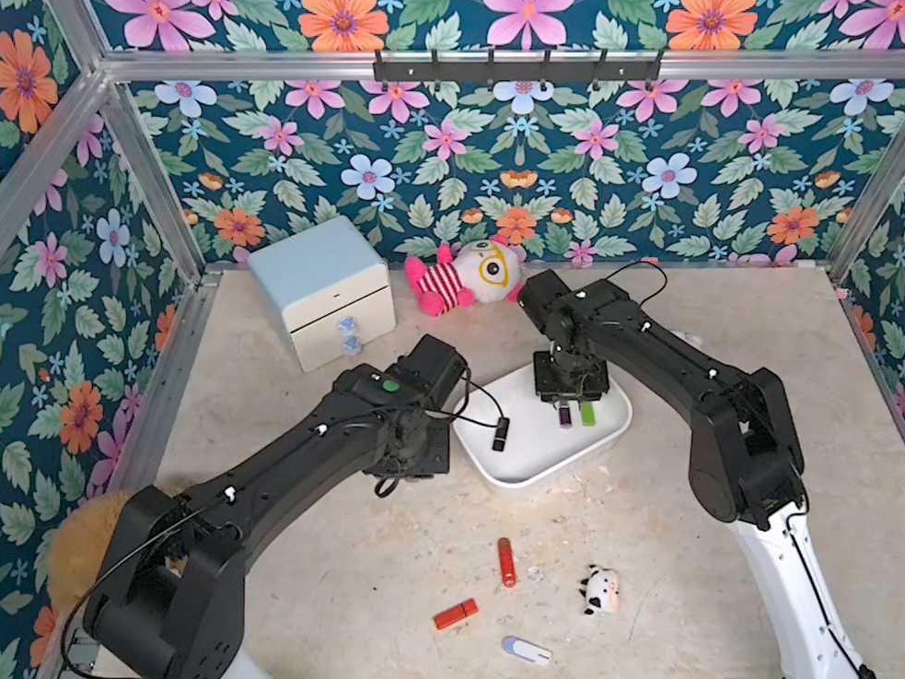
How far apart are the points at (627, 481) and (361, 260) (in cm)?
51.1
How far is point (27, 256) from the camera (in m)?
0.846
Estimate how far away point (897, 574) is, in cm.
88.1
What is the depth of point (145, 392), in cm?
111.4
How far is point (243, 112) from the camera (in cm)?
103.0
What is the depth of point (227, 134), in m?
1.055
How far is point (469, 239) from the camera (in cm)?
121.4
